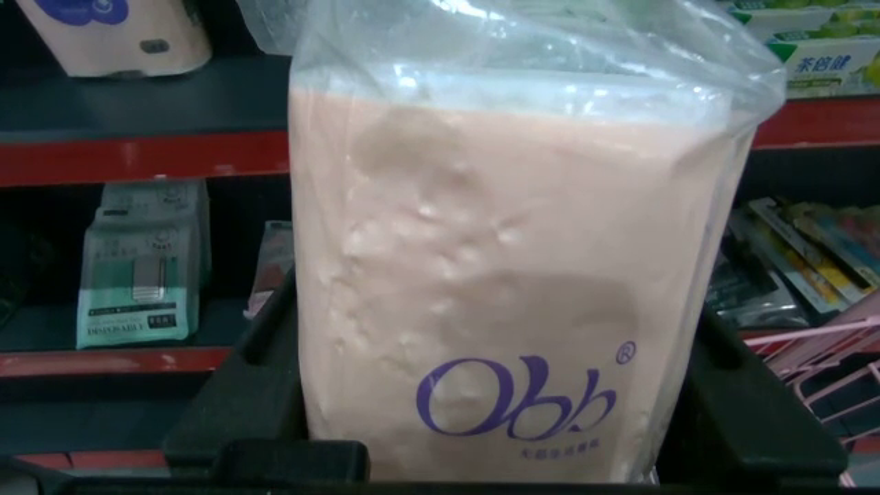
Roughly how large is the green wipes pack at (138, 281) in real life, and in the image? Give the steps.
Real size ≈ 20.7 cm
Edges: (137, 342), (141, 219)
Apparent size = √((141 − 137)² + (342 − 219)²) = 123 px
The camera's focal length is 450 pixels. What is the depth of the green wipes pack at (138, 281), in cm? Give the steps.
Depth = focal length × real size / apparent size = 450 × 20.7 / 123 = 75.7 cm
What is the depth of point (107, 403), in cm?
113.0
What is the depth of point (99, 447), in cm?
107.7
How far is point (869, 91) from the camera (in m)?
0.407
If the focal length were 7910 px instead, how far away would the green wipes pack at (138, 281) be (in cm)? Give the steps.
Depth = focal length × real size / apparent size = 7910 × 20.7 / 123 = 1331.2 cm
